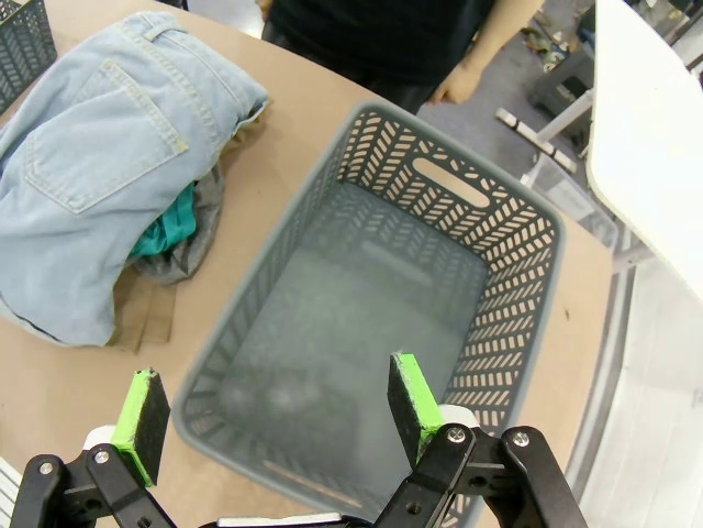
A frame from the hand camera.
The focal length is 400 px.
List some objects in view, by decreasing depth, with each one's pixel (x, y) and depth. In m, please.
1. clear plastic bin: [546, 177]; 1.623 m
2. white table: [644, 162]; 0.642 m
3. gray plastic basket: [400, 237]; 0.424 m
4. gray cloth: [177, 264]; 0.347 m
5. teal cloth: [178, 222]; 0.325 m
6. light blue jeans: [109, 136]; 0.267 m

